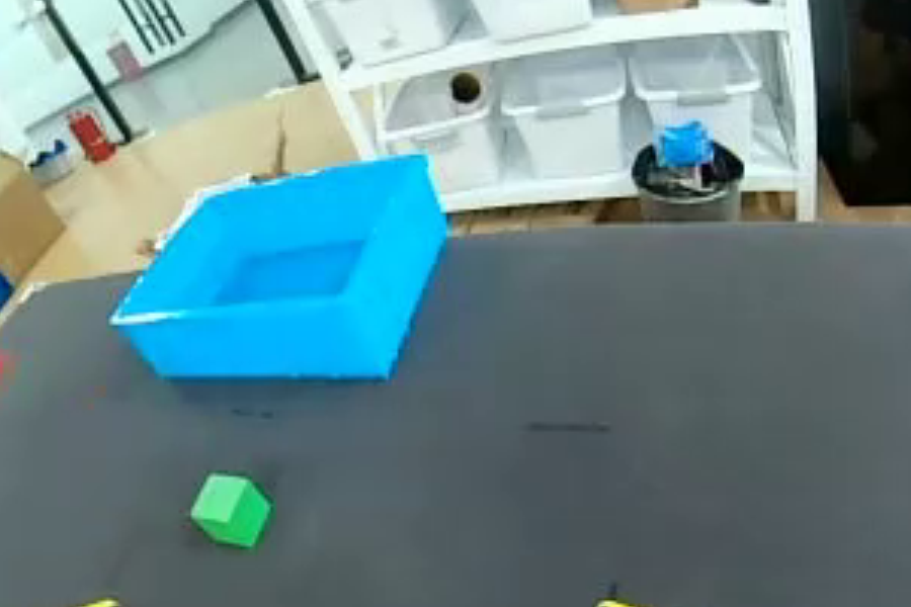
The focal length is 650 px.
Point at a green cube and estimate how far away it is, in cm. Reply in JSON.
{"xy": [232, 511], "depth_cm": 35.0}
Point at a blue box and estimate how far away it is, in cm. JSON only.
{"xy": [286, 283], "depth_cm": 53.9}
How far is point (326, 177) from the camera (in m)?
0.498
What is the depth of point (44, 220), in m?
3.210
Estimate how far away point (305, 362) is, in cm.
43.0
